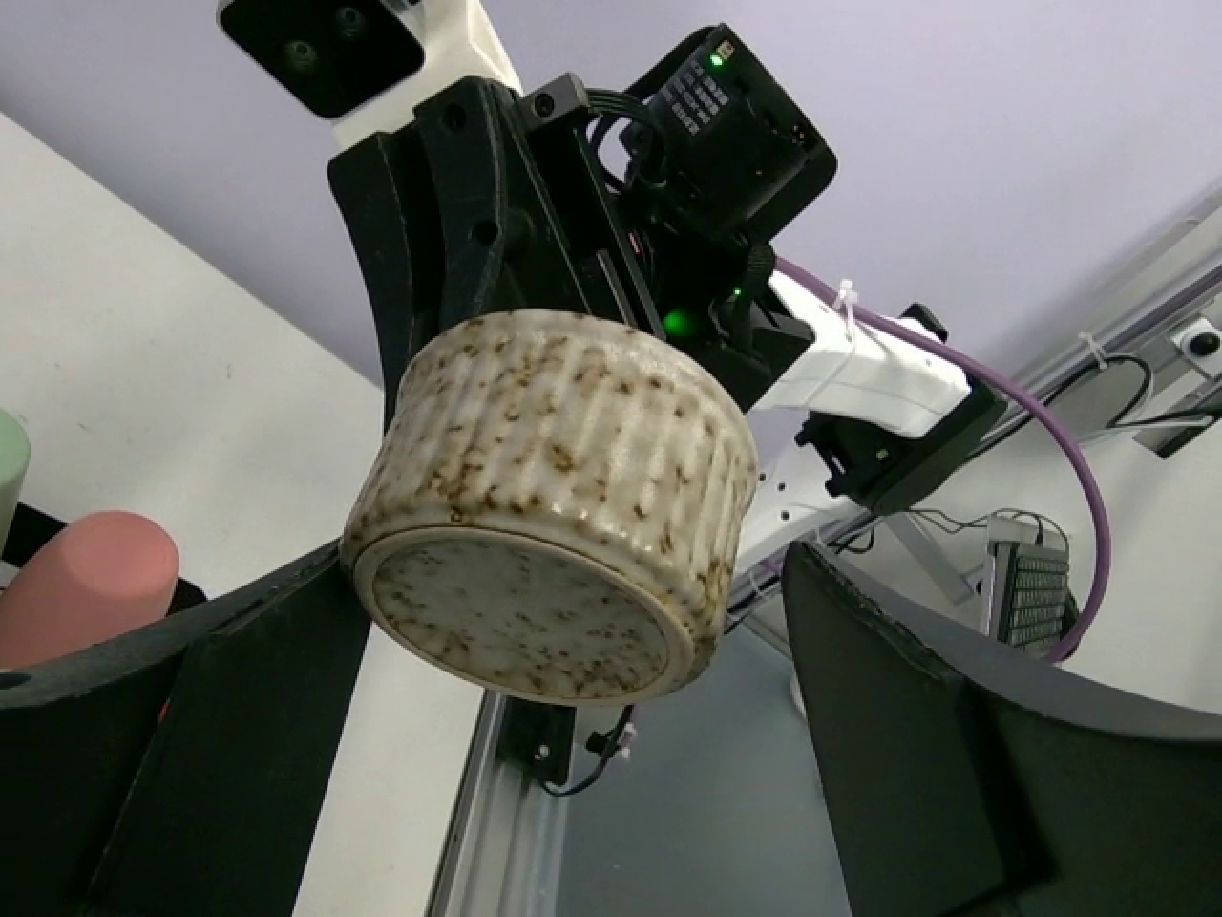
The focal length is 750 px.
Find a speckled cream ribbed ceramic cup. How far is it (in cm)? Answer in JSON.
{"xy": [541, 535], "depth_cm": 10.3}
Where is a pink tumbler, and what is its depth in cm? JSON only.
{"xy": [100, 581], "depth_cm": 35.2}
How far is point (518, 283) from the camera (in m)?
0.200
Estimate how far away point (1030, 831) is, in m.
0.062
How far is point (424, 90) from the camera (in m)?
0.215
